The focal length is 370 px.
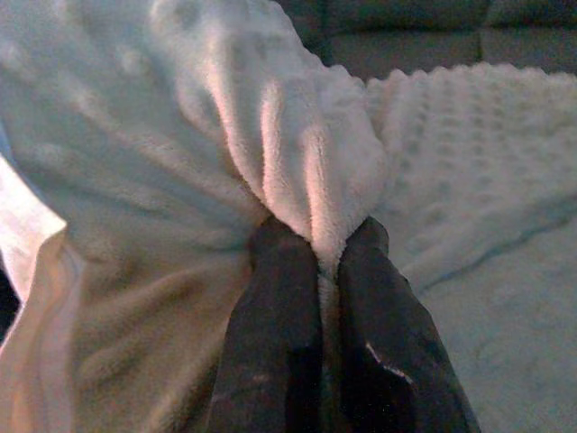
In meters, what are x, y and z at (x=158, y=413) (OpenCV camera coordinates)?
(-0.026, 0.038, 0.071)

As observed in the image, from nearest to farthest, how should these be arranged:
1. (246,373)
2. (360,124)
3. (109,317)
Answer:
(246,373) < (109,317) < (360,124)

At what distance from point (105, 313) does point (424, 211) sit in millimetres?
91

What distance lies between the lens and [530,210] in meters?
0.117

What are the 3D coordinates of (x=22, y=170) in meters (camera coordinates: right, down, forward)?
(-0.064, -0.011, 0.086)

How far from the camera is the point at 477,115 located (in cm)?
15.3

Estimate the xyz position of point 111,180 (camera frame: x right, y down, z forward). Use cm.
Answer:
(-4.6, -0.9, 9.1)

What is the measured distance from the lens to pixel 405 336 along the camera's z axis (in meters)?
0.060

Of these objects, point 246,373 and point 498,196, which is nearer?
point 246,373

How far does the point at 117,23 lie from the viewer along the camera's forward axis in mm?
98

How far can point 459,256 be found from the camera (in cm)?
10.4

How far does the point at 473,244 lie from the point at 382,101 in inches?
2.72

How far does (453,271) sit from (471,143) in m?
0.062

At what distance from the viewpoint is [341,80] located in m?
0.131

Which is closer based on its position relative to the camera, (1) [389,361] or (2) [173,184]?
(1) [389,361]

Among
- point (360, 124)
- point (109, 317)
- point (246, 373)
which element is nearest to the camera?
point (246, 373)

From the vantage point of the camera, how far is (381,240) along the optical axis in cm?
8.4

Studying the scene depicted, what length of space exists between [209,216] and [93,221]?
1.08 inches

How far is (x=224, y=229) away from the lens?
9.5cm

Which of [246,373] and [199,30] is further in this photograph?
[199,30]

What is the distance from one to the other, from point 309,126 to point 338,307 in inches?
1.80

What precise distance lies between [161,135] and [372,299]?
68 mm

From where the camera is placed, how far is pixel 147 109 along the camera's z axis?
9.6 centimetres
